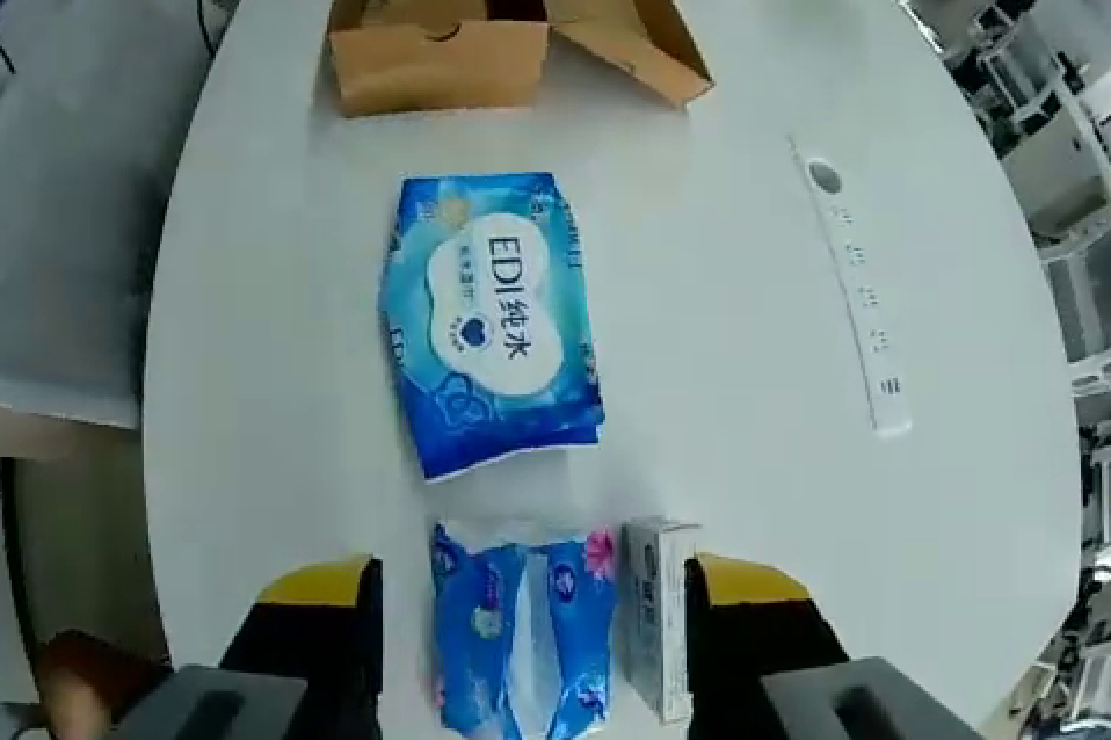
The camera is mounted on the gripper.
**To widen the gap between the blue wipes pack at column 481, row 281 and the white power strip by nudging only the white power strip, which side of the white power strip do you touch, left or right, in the camera's view?**
left

**If you scanned the image starting at its left edge, which would you reach last, the white power strip or the blue wipes pack?**
the white power strip

